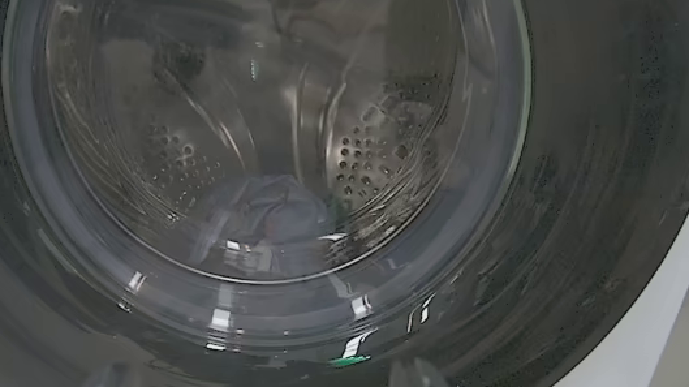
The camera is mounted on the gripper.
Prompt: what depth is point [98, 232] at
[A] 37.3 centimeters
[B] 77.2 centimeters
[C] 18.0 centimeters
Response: [A] 37.3 centimeters

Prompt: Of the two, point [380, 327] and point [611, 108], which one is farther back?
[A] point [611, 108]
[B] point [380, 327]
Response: [B] point [380, 327]

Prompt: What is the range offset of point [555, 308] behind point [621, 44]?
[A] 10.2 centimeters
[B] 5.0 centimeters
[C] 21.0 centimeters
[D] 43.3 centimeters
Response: [B] 5.0 centimeters

